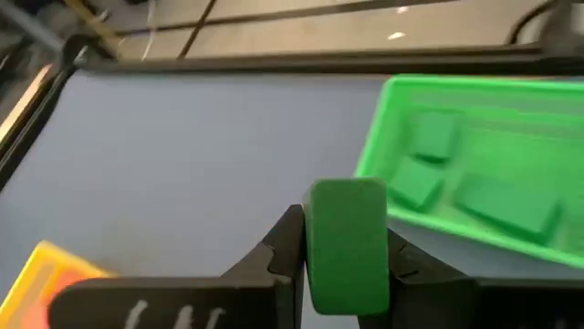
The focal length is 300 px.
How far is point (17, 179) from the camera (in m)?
0.519
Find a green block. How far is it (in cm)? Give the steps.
Location: (345, 204)
Endpoints: (307, 248), (387, 245)
Span in the image = sqrt((387 - 307)^2 + (248 - 245)^2) = 80 px
Real span: about 1.7 cm
Distance from the camera = focal length * real span / span in the image = 300 * 1.7 / 80 = 6.4 cm
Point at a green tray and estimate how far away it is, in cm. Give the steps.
Location: (520, 141)
Endpoints: (468, 237), (477, 79)
Span in the image = sqrt((477 - 468)^2 + (237 - 79)^2) = 158 px
Real span: about 11.2 cm
Distance from the camera = focal length * real span / span in the image = 300 * 11.2 / 158 = 21.3 cm
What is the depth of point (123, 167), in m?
0.420
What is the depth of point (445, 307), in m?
0.042
